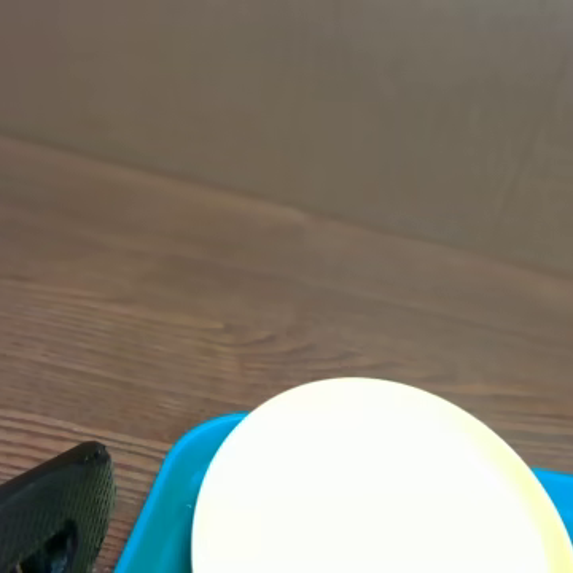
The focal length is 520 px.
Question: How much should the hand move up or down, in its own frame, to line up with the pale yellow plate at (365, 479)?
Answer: Down 6.0 in.

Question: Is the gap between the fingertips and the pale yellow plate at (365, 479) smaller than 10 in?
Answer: Yes.

